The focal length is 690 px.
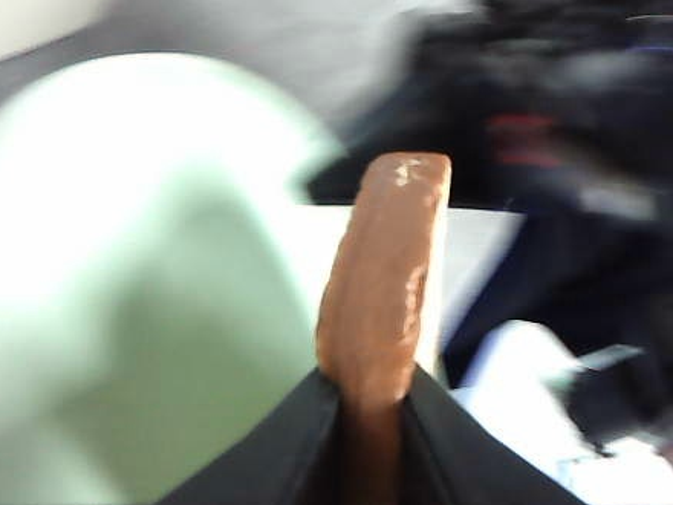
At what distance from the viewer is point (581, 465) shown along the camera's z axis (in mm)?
516

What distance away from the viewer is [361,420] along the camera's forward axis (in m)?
0.108

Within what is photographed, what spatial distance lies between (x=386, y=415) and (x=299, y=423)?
0.048 ft

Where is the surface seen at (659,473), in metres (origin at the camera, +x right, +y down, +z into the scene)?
(0.271, 0.185, 0.577)

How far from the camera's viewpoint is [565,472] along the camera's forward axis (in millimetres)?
501

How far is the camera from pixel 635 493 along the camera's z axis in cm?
54.0

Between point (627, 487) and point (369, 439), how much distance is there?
1.666ft

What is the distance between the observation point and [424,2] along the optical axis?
0.766m

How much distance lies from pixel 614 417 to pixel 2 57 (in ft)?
1.457

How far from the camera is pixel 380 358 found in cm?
10.6

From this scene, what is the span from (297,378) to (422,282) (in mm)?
221

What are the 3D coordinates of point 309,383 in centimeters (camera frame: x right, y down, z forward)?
(-0.4, 2.1, 11.5)

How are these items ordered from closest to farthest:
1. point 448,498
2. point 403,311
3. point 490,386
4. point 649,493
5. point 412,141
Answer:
point 448,498
point 403,311
point 412,141
point 490,386
point 649,493

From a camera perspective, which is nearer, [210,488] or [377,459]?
[210,488]

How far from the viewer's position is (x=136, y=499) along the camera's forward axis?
30.3 centimetres

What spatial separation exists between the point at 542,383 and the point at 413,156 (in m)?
0.436

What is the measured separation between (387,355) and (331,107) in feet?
1.562

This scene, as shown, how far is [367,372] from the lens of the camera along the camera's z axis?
0.106 m

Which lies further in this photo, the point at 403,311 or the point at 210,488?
the point at 403,311

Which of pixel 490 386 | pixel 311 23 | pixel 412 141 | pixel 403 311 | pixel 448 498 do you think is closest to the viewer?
pixel 448 498

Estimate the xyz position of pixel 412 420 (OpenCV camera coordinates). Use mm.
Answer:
(11, 25, 103)

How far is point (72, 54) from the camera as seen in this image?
1.353ft

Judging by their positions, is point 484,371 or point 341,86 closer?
point 484,371
